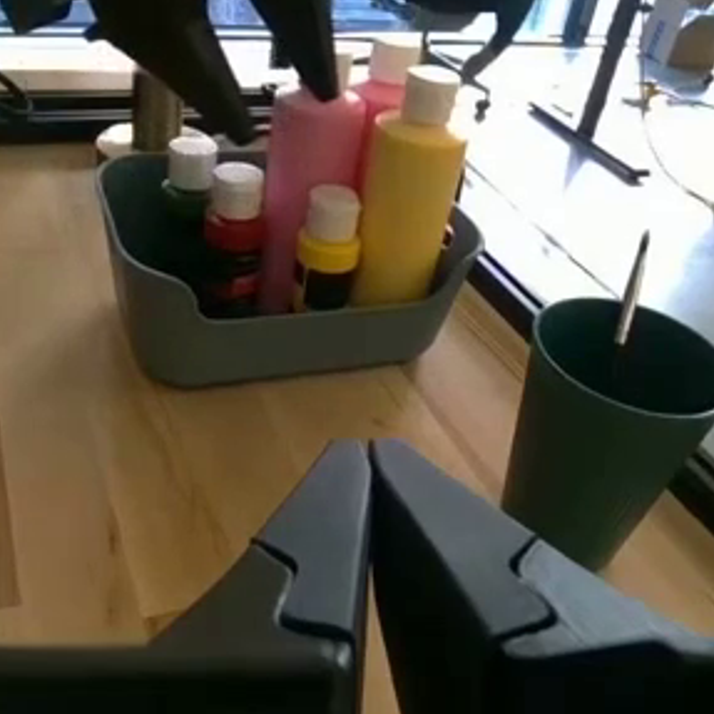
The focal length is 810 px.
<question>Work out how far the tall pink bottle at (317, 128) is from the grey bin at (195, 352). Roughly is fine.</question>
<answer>13 centimetres</answer>
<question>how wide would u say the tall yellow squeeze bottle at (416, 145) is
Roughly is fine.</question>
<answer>5 centimetres</answer>
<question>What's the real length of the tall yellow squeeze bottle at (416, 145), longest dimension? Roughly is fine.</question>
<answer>13 centimetres</answer>
